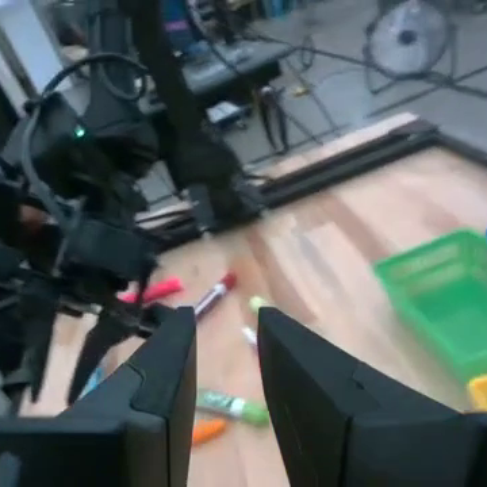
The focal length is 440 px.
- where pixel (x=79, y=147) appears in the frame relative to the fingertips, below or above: above
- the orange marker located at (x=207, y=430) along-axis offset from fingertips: 250 mm
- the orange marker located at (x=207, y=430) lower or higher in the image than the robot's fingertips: lower
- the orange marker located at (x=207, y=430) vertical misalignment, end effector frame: 271 mm down
